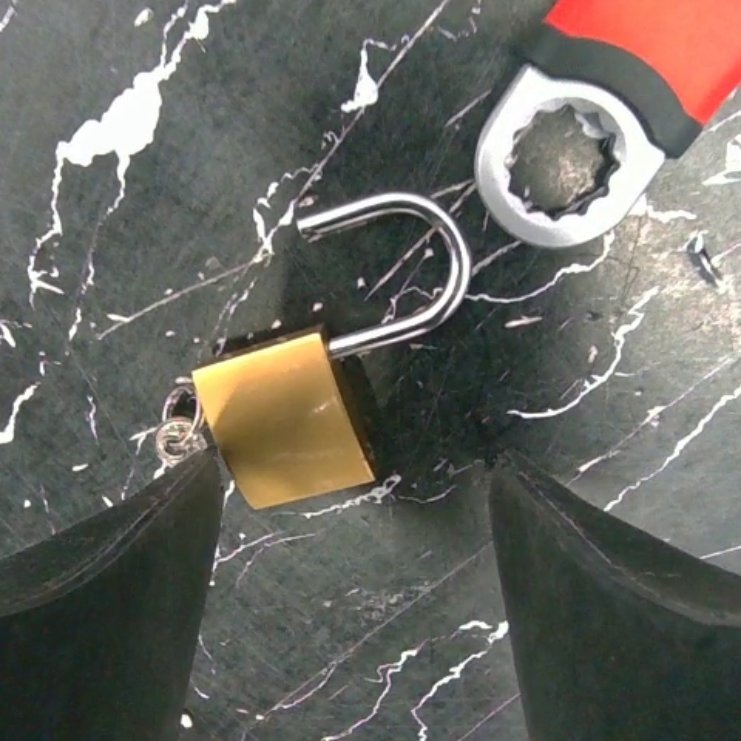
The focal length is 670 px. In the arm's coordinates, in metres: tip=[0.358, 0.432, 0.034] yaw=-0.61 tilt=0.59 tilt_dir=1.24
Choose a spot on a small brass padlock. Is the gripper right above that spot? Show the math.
Small brass padlock: pixel (272, 394)
Spot straight below the gripper: (354, 462)
Gap right in the picture ≈ -0.018 m
Gap up in the picture ≈ 0.015 m
Picture right, in the arm's axes = (cos(yaw), sin(yaw)) = (cos(-0.61), sin(-0.61)) = (0.820, -0.573)
Picture up, in the arm's axes = (-sin(yaw), cos(yaw)) = (0.573, 0.820)
Move = gap right * picture right + gap up * picture up = -0.018 * (0.820, -0.573) + 0.015 * (0.573, 0.820) = (-0.006, 0.023) m
New position = tip + move = (0.358, 0.432) + (-0.006, 0.023) = (0.352, 0.455) m
Distance to move = sqrt((-0.006)^2 + 0.023^2) = 0.024 m
Lined up (within 0.02 m)? 0.024 >= 0.02, so no
